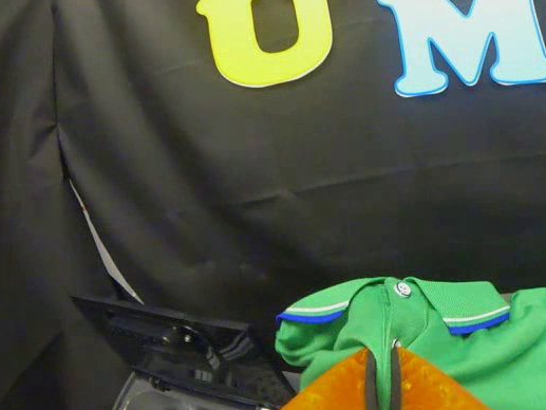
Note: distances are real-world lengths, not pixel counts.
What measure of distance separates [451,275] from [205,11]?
97.7 cm

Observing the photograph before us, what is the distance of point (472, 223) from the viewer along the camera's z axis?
699 mm

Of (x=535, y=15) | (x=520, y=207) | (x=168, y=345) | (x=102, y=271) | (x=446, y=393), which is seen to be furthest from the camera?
(x=102, y=271)

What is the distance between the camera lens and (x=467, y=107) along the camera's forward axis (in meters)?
0.614

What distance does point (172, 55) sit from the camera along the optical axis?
76.7 cm

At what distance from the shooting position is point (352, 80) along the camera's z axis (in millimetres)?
700

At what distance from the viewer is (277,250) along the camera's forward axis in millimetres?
874

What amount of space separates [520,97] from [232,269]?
0.845 meters

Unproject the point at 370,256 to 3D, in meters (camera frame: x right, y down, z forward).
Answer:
(0.233, 0.145, 0.813)

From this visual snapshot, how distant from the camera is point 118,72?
78.5 cm

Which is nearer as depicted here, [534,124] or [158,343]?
[158,343]

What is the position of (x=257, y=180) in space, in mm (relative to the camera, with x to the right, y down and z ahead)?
(-40, -67, 829)

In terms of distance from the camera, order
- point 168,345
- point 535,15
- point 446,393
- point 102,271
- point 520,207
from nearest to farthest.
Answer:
point 446,393 < point 168,345 < point 535,15 < point 520,207 < point 102,271

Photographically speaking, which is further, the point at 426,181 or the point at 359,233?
the point at 359,233

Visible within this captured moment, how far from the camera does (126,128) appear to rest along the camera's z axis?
0.830 meters

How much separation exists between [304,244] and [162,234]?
0.389 m

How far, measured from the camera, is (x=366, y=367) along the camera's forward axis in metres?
0.119

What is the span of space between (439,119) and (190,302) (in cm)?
86.2

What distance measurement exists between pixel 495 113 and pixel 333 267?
0.574 m

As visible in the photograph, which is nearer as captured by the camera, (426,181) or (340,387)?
(340,387)

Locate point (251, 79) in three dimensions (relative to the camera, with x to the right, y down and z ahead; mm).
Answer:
(-67, -327, 761)

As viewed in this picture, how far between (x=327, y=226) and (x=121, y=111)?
0.635 m

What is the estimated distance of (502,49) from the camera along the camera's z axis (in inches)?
20.48
